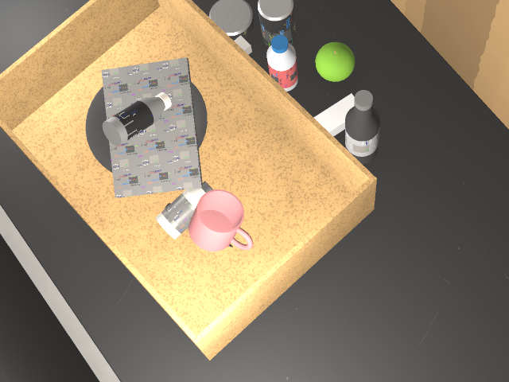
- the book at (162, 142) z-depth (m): 1.77
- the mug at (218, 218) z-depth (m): 1.76
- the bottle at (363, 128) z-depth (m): 1.68
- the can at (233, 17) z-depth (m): 1.90
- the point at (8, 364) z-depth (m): 1.66
